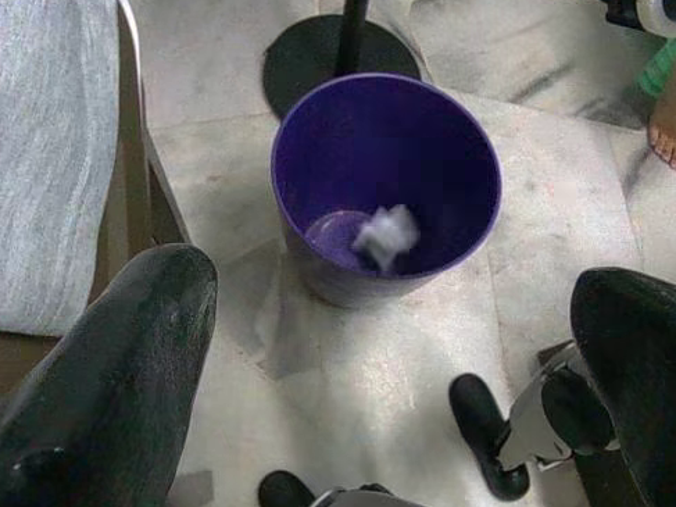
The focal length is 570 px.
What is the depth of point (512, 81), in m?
1.067
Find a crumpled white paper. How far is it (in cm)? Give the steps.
Location: (385, 235)
Opposite edges: (370, 256), (409, 212)
Size in the image = √((409 − 370)² + (256 − 212)²) = 59 px
Actual size ≈ 8.9 cm
Distance from the camera = focal length × actual size ÷ size in the image = 570 × 8.9 ÷ 59 = 86.0 cm
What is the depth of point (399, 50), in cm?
101.0
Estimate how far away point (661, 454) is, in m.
0.075
